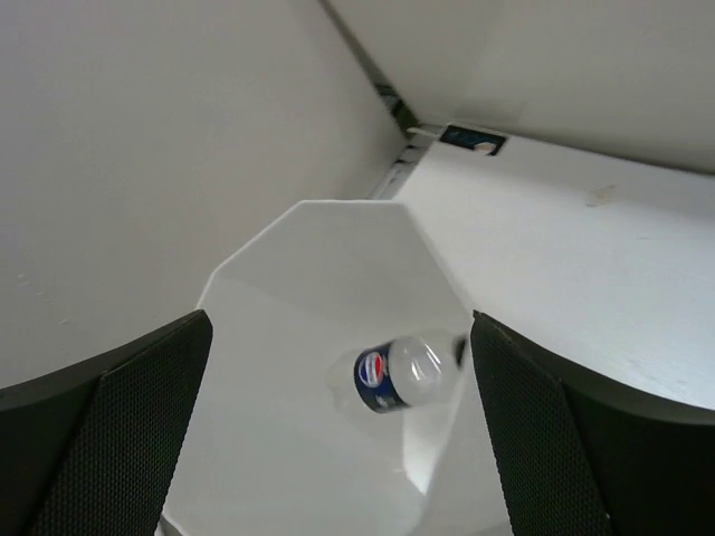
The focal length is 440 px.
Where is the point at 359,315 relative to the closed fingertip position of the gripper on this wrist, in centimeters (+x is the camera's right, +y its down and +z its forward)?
(0.7, 1.8, 22.1)

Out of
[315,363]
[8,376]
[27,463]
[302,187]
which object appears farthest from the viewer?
[302,187]

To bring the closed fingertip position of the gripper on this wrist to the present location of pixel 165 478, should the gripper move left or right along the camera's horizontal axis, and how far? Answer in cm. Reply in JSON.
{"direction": "left", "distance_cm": 4.6}

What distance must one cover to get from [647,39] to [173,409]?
1.426 ft

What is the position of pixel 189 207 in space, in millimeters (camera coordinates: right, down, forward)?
(-221, -88, 571)

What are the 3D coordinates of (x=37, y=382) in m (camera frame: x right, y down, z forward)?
(-0.066, 0.022, 0.089)

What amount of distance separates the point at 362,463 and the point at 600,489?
1.184 ft

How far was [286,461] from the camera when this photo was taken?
34.3cm

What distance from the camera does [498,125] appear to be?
602 millimetres

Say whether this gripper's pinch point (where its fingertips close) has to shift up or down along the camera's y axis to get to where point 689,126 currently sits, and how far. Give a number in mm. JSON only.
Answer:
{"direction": "up", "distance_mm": 156}

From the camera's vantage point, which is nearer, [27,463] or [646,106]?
[27,463]

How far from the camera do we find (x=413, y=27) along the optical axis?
1.695 feet

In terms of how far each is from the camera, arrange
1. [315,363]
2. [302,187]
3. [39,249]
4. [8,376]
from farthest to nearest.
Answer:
1. [302,187]
2. [8,376]
3. [39,249]
4. [315,363]

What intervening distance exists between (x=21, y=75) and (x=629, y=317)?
627mm

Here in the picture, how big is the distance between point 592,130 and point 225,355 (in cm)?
46.1

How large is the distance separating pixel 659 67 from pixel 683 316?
8.66 inches

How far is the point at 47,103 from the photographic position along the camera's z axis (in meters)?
0.434

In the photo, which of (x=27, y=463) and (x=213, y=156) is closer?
(x=27, y=463)

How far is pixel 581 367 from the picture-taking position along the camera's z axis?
0.098 meters

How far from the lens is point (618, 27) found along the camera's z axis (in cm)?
35.8

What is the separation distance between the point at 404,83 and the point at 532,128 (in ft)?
0.664

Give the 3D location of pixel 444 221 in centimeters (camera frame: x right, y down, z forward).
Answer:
(11.7, -7.2, 59.5)

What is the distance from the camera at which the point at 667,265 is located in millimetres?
419

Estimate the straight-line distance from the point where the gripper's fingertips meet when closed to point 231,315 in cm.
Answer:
20.0

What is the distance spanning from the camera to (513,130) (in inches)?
23.34

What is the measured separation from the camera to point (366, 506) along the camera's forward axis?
37.4 cm

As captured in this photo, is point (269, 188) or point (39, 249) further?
point (269, 188)
